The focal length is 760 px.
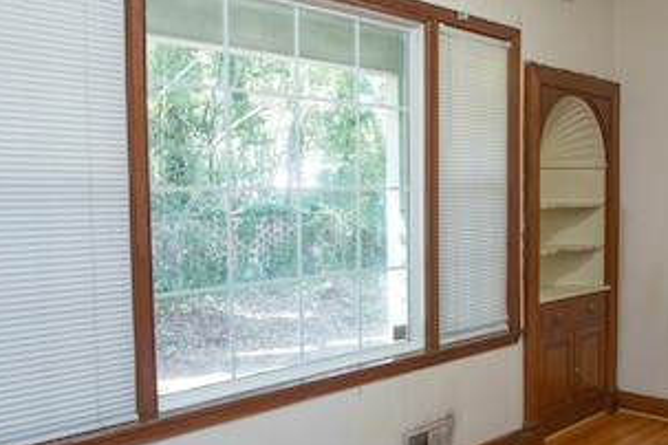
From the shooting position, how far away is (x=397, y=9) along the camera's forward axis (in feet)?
11.4

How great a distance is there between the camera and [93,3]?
8.54 ft

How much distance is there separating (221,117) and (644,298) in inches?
124

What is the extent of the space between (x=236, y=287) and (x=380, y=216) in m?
0.86

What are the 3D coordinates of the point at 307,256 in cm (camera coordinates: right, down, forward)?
(-10, 15, 325)

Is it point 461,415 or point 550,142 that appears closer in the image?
point 461,415

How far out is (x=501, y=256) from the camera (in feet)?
13.3

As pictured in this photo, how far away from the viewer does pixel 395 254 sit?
11.9ft

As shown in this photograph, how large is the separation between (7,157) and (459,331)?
2.23 meters

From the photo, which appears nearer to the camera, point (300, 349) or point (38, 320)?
point (38, 320)

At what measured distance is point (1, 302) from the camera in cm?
243

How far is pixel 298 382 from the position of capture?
3129 millimetres

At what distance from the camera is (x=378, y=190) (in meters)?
3.53

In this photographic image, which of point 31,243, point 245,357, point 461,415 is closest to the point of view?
point 31,243

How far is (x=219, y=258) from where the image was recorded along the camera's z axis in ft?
9.74

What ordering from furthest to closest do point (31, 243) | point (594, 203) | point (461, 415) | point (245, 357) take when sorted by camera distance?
point (594, 203) > point (461, 415) > point (245, 357) > point (31, 243)

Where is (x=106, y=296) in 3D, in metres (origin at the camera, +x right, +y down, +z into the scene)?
(-0.72, 0.25, 2.63)

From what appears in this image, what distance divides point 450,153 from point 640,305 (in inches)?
77.6

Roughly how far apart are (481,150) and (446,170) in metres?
0.30

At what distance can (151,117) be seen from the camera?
281 cm

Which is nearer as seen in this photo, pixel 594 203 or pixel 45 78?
pixel 45 78

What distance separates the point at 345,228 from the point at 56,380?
4.38 feet

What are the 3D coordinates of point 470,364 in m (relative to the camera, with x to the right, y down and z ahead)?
(0.71, 0.74, 3.86)
